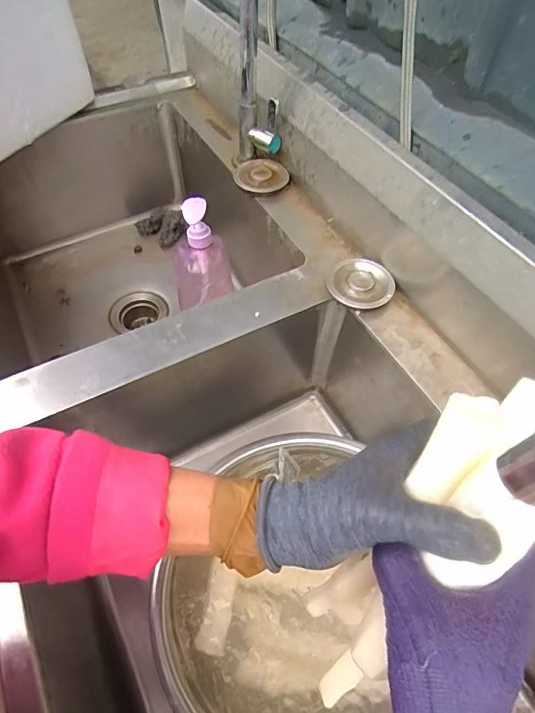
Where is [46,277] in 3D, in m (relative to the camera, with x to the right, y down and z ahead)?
(-0.432, -0.153, 0.828)

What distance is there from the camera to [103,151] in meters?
0.802

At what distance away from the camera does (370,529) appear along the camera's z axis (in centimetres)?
22.7

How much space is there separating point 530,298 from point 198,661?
19.70 inches

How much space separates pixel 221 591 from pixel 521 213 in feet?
1.661

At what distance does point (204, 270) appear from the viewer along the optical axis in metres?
0.646

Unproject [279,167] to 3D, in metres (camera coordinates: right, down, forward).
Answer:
(0.019, -0.297, 0.666)

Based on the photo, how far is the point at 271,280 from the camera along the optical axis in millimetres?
545

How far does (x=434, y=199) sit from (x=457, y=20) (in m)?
0.201

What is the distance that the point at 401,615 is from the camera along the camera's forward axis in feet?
0.689

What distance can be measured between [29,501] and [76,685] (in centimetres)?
54.7

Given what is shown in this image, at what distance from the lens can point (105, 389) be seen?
44.5cm

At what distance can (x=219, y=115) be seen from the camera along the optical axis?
791 mm

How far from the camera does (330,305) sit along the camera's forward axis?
54.0cm

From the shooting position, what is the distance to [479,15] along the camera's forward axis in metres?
0.434

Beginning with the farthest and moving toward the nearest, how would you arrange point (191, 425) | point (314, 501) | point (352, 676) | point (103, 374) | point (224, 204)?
point (224, 204) > point (191, 425) > point (103, 374) > point (352, 676) > point (314, 501)

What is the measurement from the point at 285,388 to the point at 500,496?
18.87 inches

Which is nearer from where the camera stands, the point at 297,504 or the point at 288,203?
the point at 297,504

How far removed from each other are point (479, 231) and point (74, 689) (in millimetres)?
791

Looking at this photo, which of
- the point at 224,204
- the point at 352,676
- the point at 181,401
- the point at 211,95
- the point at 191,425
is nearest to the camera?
the point at 352,676

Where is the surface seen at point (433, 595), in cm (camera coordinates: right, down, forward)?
(8.4, 12.1, 21.4)

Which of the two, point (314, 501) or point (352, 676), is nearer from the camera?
point (314, 501)

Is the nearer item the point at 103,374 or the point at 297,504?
the point at 297,504
